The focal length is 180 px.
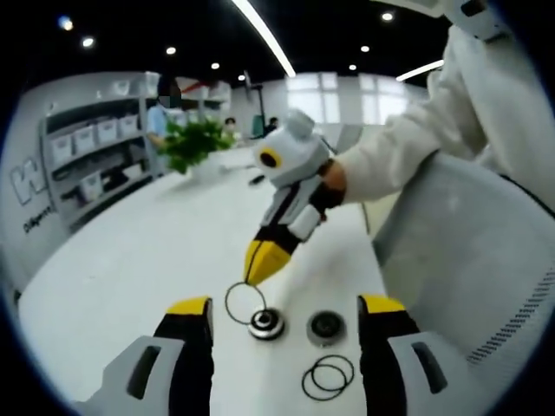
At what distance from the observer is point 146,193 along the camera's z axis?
2.602 ft

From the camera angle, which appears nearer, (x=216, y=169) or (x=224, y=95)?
(x=216, y=169)

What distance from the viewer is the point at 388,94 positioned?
3685 millimetres

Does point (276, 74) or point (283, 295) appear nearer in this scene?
point (283, 295)

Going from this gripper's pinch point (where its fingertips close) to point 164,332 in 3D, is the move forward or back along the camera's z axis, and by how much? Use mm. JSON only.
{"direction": "back", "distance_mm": 56}

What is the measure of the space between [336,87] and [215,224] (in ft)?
17.094

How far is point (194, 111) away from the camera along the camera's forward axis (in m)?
2.984

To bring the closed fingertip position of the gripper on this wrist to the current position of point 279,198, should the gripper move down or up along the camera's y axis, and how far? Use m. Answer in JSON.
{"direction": "up", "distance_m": 0.076}

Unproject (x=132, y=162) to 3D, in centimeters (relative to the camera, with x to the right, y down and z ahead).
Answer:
(-226.1, -76.1, 203.9)

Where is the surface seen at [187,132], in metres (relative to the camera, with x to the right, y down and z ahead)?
(-0.396, -0.340, 0.653)

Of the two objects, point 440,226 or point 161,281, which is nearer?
point 440,226

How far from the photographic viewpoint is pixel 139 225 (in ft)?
1.504

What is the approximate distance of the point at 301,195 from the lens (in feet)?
0.644

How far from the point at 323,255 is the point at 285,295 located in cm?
9.9

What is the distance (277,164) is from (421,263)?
232 millimetres

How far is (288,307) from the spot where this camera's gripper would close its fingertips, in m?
0.116

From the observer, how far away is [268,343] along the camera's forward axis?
169 mm

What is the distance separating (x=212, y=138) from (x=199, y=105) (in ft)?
10.257

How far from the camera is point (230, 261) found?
30.3 cm

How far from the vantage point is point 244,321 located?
0.640ft

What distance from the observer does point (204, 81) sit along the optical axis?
3.178 meters

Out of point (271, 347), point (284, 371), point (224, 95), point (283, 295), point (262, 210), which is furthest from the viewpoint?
point (224, 95)

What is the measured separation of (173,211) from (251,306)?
0.459 metres

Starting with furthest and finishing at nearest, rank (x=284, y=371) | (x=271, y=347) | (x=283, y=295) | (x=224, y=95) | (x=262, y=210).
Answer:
1. (x=224, y=95)
2. (x=262, y=210)
3. (x=283, y=295)
4. (x=271, y=347)
5. (x=284, y=371)

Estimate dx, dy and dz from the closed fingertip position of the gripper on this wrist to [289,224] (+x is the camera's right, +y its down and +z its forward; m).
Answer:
(0.004, -0.047, 0.060)

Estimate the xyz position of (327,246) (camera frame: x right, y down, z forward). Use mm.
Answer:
(80, 59, 315)

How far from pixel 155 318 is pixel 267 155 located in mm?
274
